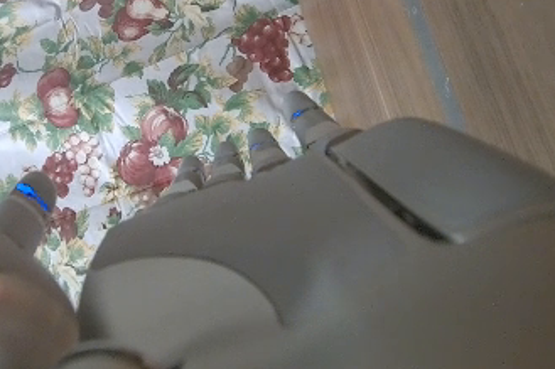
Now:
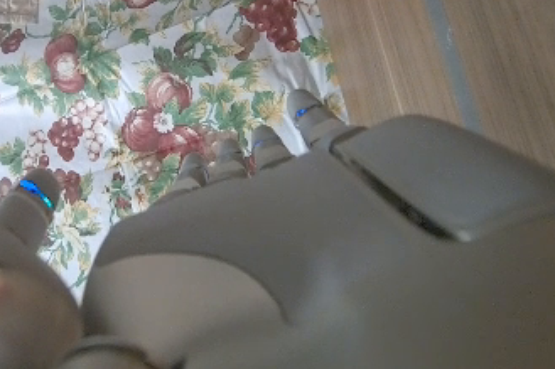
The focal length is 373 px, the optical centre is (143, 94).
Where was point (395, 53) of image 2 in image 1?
[391, 92]
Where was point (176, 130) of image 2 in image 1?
[172, 162]
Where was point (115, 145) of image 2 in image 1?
[110, 179]
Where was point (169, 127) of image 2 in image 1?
[165, 159]
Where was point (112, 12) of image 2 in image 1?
[104, 45]
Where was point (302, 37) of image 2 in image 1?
[295, 67]
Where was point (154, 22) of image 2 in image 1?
[147, 55]
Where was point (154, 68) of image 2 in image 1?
[148, 101]
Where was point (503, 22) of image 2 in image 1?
[503, 79]
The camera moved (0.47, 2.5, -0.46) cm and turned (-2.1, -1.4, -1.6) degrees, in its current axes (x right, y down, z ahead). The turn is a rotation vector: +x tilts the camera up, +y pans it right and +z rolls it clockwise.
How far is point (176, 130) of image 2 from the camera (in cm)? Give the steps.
Same point in image 1: (172, 162)
Lens distortion: small, but non-square pixels can throw off triangulation
Estimated depth ≈ 54.4 cm
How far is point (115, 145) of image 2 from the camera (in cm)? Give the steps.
Same point in image 1: (110, 179)
Lens distortion: small, but non-square pixels can throw off triangulation
Estimated depth ≈ 56.7 cm
